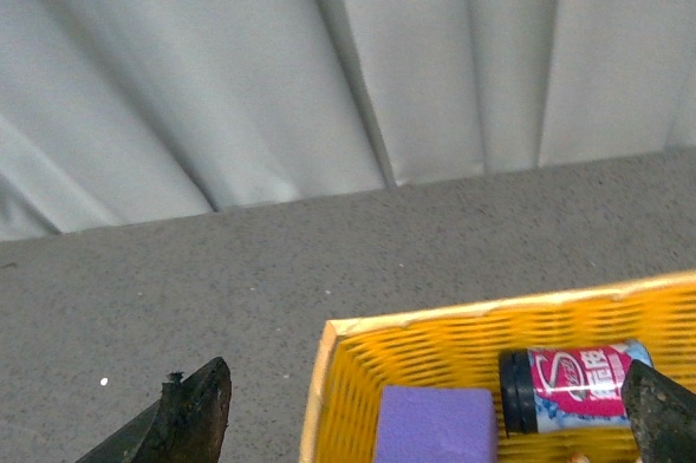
Query: Tell me the sideways offset of the yellow tray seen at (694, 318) relative to the end effector. (Unit: cm)
Result: 16.5 centimetres right or so.
Query: The yellow tray: how far in front of the fingers, along the direction the hand points in cm?
Result: Around 13.7 centimetres to go.
